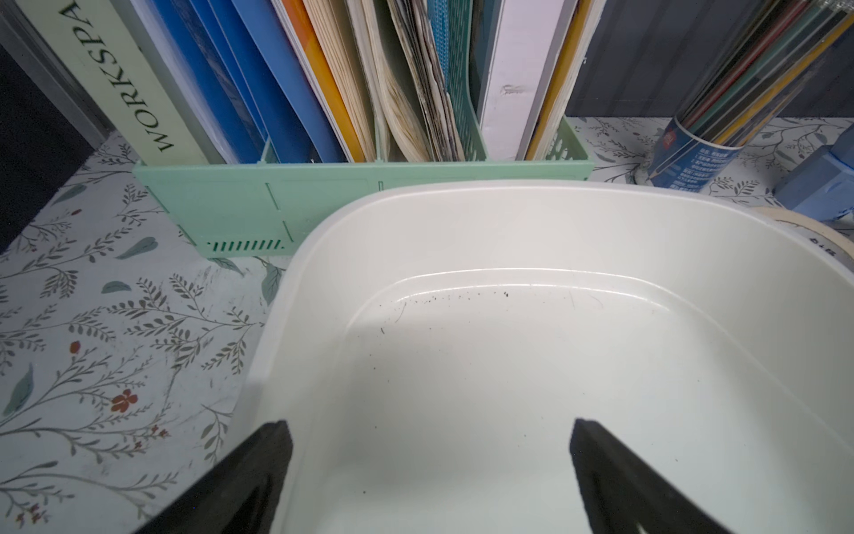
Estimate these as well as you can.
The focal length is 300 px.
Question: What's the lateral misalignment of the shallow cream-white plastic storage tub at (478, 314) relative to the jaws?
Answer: Approximately 4.3 centimetres right.

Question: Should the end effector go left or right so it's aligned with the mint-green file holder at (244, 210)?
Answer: Left, that's it.

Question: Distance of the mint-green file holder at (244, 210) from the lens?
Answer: The camera is 23.0 centimetres from the mint-green file holder at (244, 210).

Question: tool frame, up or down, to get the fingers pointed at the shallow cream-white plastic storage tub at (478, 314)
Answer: To aim directly at the shallow cream-white plastic storage tub at (478, 314), the end effector must shift, in its own frame, down.

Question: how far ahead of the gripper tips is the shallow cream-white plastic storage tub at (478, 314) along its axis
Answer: 14.0 centimetres along the approach axis.

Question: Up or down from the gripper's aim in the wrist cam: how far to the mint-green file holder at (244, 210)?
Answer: Move 2.0 centimetres up.

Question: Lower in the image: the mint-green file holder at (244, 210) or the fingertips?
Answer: The fingertips are lower in the image.

